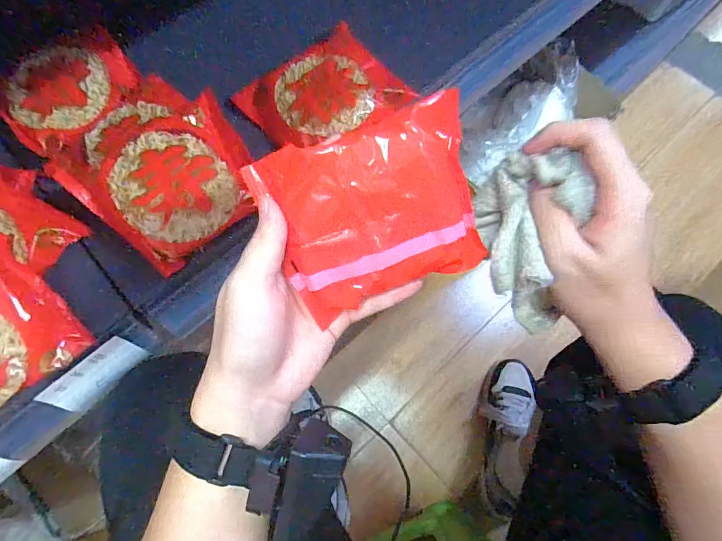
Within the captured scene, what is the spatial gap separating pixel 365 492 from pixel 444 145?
710 millimetres

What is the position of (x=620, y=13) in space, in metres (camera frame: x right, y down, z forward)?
(0.523, -0.518, 0.833)

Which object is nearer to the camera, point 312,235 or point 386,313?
point 312,235

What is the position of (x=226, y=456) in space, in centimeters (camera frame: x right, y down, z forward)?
(-7.6, 10.5, 23.3)

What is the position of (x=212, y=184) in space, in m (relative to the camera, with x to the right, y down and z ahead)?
(-0.123, -0.072, 0.343)

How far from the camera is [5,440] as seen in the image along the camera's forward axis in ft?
1.044

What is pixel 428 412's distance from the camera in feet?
2.680

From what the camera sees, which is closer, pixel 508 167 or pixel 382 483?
pixel 508 167

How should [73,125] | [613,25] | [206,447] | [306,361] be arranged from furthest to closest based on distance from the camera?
[613,25] → [73,125] → [306,361] → [206,447]

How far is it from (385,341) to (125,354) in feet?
1.835

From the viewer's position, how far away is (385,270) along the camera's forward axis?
0.258 meters

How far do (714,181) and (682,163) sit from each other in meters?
0.099

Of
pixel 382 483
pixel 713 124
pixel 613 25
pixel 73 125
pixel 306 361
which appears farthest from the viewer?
pixel 713 124

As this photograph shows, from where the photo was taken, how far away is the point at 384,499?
0.762 meters

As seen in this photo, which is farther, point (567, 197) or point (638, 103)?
point (638, 103)

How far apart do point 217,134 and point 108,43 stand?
154 millimetres

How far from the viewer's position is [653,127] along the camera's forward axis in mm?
1167

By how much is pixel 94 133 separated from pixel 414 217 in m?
0.314

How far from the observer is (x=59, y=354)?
1.016 ft

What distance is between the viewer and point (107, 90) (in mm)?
393

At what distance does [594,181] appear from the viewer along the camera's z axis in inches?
9.49

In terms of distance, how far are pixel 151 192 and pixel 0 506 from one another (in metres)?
0.477

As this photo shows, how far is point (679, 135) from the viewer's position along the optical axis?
1.119 metres
